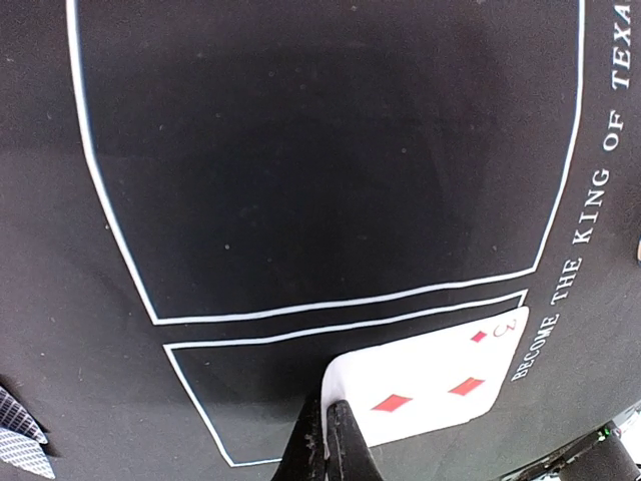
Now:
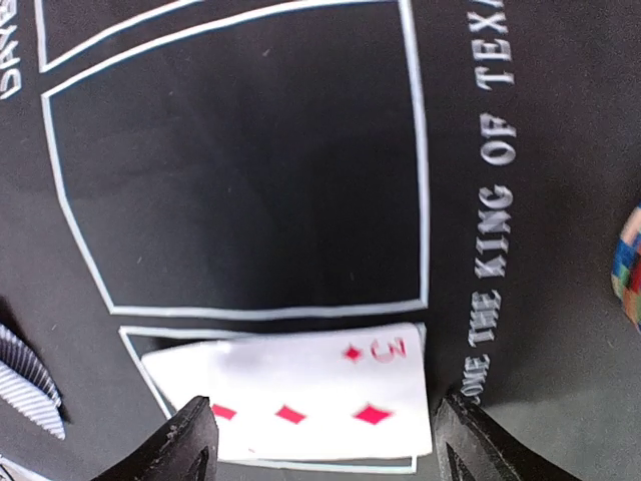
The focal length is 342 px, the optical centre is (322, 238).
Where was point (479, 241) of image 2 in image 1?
[582, 213]
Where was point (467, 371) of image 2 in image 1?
[541, 328]
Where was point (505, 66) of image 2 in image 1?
[625, 72]
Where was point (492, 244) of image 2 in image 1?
[588, 216]
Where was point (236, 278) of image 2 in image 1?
[376, 260]
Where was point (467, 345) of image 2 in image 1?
[548, 304]
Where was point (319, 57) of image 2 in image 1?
[520, 24]
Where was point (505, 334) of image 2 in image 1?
[574, 292]
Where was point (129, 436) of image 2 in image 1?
[144, 460]
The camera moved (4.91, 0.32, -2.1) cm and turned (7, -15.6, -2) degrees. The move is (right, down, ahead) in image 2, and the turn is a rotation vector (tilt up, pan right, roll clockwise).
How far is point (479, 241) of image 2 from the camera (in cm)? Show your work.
Match in image 1: (582, 213)
Lens distortion: too large to triangulate
Depth by eye ≈ 7.1 cm
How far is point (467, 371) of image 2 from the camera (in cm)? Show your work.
Match in image 1: (541, 328)
Lens distortion: too large to triangulate
Depth by eye ≈ 8.6 cm
